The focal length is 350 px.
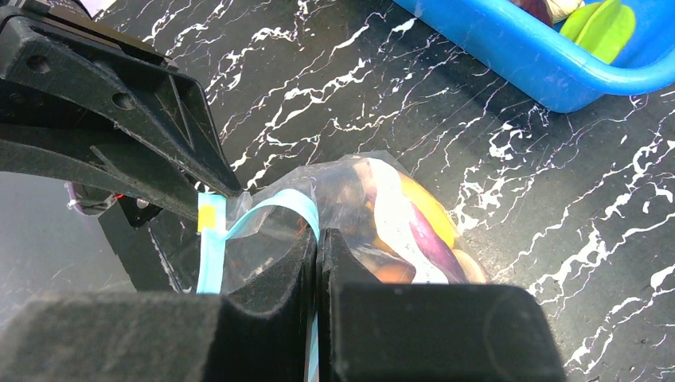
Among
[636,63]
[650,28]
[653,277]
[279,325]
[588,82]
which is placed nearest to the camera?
[279,325]

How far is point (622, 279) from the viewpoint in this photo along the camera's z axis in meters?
0.317

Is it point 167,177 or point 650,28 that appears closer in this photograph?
point 167,177

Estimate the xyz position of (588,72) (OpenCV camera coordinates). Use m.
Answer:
(0.178, -0.087, 0.242)

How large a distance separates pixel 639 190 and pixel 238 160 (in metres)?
0.434

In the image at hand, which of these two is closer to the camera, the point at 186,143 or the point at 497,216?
the point at 186,143

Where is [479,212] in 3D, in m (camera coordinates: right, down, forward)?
(0.147, 0.019, 0.358)

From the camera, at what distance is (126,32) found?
0.535m

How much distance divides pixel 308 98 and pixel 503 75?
0.225 metres

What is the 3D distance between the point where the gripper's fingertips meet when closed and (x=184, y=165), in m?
0.095

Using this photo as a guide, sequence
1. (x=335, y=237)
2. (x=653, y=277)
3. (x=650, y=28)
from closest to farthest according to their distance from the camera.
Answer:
(x=335, y=237) → (x=653, y=277) → (x=650, y=28)

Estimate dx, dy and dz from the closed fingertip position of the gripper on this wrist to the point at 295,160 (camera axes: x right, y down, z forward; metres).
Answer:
(-0.043, -0.059, 0.272)

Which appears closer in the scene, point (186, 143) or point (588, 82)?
point (186, 143)

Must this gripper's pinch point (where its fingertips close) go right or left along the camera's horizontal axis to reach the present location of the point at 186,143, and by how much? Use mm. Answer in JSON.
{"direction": "left", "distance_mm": 77}

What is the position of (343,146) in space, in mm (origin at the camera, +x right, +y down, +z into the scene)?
(7, -57, 410)

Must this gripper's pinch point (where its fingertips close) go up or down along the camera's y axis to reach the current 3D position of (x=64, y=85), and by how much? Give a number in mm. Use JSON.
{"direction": "up", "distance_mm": 64}

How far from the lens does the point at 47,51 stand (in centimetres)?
13.5

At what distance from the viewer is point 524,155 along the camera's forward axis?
0.359 meters

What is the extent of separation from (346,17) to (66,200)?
1.563 feet

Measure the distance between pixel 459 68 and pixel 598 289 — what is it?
0.874ft

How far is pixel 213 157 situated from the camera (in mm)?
209

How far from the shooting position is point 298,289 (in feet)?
0.286

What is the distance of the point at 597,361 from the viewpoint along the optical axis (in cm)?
31.0

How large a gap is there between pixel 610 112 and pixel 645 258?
14.6 centimetres

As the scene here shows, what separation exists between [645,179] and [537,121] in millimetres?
111

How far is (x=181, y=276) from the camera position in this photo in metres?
0.430

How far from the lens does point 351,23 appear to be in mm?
439
